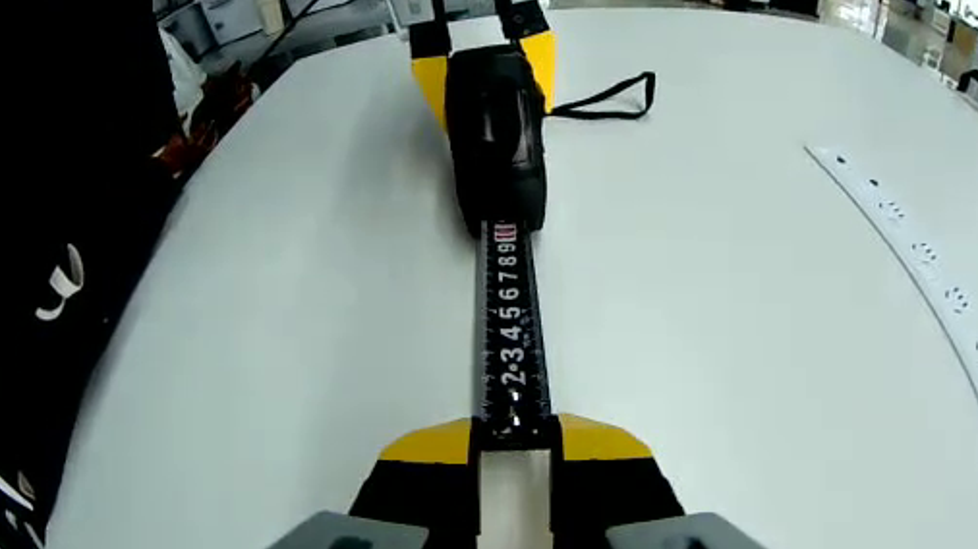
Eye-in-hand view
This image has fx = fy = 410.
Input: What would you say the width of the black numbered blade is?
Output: Around 0.023 m
